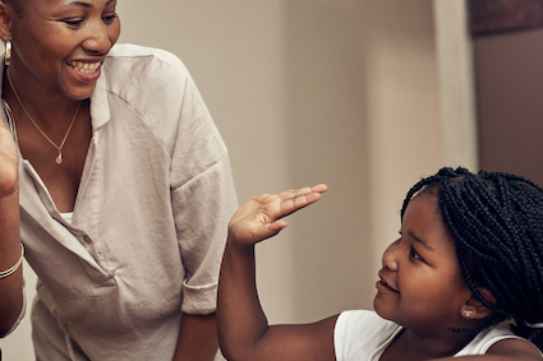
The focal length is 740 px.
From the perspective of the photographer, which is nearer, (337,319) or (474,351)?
(474,351)

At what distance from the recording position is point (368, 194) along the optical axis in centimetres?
442

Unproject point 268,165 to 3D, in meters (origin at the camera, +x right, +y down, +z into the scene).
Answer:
(-0.01, -0.08, 3.73)

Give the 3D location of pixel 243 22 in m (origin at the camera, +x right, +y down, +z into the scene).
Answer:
(-0.14, -0.77, 3.62)

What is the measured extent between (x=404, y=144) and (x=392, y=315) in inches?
156

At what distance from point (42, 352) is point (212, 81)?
2.16m

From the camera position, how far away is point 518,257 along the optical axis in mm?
788

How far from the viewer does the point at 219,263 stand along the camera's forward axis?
1274 millimetres

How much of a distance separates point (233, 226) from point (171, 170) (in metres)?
0.34

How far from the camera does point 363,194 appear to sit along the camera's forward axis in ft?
14.4

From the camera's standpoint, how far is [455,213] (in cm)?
83

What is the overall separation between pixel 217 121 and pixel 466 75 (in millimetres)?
1157

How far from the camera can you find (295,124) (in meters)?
3.93

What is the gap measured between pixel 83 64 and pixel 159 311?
1.48 ft

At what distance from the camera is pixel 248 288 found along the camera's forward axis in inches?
38.4

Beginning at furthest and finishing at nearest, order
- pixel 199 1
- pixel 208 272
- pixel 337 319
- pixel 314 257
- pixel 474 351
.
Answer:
pixel 314 257 > pixel 199 1 > pixel 208 272 > pixel 337 319 > pixel 474 351

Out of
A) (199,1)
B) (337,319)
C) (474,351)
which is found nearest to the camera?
(474,351)

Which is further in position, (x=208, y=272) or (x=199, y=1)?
(x=199, y=1)

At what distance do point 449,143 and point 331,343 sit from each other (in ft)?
8.37

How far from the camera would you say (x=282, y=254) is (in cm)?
378

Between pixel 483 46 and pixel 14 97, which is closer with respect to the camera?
pixel 14 97

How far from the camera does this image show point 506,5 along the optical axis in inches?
131

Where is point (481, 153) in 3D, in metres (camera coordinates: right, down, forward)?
(0.97, -0.12, 3.48)
